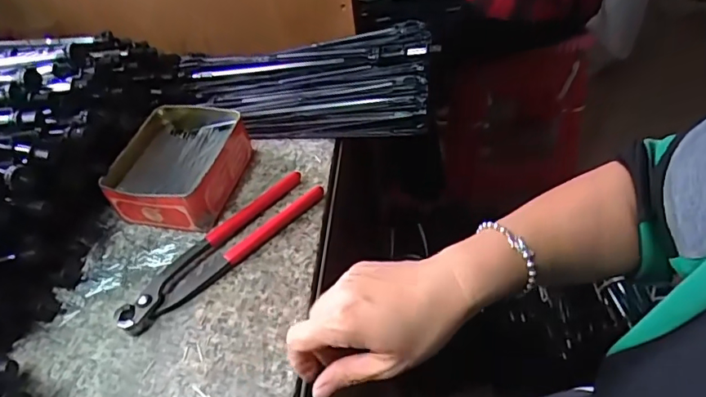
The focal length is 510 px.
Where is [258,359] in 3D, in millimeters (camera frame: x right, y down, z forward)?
(-68, 116, 370)

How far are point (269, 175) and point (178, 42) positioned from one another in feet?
0.915

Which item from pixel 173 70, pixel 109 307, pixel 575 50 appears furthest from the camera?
pixel 575 50

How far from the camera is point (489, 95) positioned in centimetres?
118.7

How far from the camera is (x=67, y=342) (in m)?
0.399

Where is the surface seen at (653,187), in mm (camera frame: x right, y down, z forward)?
(215, -8, 367)

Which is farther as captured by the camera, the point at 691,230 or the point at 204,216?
the point at 204,216

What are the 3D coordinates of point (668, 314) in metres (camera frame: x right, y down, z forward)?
(0.183, 0.067, 0.297)

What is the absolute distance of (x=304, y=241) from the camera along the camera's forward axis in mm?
438

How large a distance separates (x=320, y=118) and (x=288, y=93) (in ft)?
0.216

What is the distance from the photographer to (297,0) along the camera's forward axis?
0.638 metres

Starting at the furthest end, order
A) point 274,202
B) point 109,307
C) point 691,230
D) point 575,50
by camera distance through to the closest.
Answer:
point 575,50 > point 274,202 > point 109,307 > point 691,230

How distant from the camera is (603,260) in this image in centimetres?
38.0

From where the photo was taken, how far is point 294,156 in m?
0.514

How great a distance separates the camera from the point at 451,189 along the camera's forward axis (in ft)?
3.716

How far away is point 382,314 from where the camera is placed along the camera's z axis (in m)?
0.318

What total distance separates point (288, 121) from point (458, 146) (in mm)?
1047

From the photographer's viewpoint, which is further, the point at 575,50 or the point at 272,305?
the point at 575,50

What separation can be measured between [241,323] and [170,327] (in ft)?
0.186

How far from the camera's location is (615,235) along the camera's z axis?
0.375m

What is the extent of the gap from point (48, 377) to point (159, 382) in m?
0.089

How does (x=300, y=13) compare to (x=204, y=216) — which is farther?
(x=300, y=13)

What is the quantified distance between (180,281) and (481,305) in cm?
24.7
